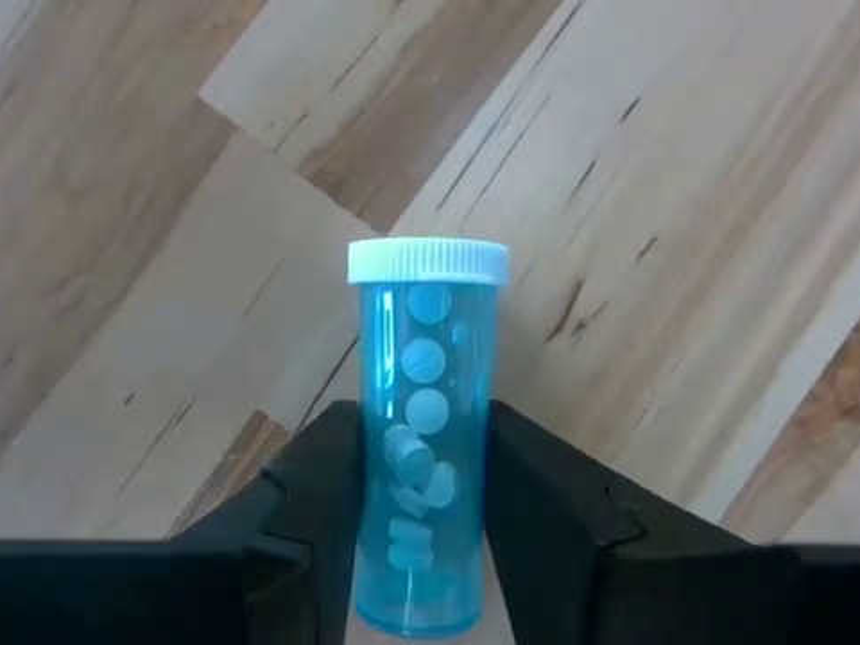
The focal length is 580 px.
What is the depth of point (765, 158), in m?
0.118
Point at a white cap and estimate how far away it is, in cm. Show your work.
Location: (389, 258)
Edges: (348, 259), (507, 263)
Size in the image = √((507 - 348)² + (263 - 259)²) = 159 px
Actual size ≈ 2.6 cm
Distance = focal length · actual size / size in the image = 580 · 2.6 / 159 = 9.5 cm
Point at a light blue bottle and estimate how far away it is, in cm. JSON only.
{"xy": [429, 278], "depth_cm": 8.8}
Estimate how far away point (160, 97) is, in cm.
10.7
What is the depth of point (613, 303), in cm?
11.6
